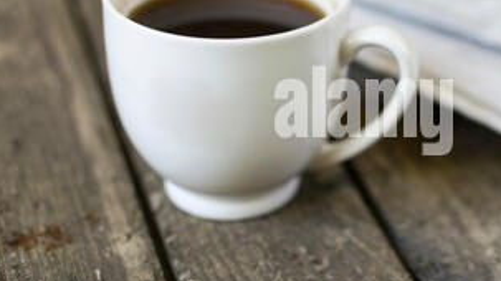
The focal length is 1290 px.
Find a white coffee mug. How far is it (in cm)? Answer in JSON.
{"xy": [233, 75], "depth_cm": 40.3}
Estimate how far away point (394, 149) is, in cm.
49.1
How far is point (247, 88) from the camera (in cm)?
40.6
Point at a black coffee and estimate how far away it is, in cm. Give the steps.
Pixel: (225, 12)
Endpoints: (131, 12), (321, 12)
Apparent size = 321 - 131 = 190 px
True size ≈ 6.7 cm
Depth = focal length · true size / apparent size = 1290 · 6.7 / 190 = 45.5 cm
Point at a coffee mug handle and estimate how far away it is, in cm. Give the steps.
Pixel: (392, 104)
Endpoints: (343, 161), (396, 32)
Apparent size = √((396 - 343)² + (161 - 32)²) = 139 px
True size ≈ 4.8 cm
Depth = focal length · true size / apparent size = 1290 · 4.8 / 139 = 44.5 cm
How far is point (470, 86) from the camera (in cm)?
48.9
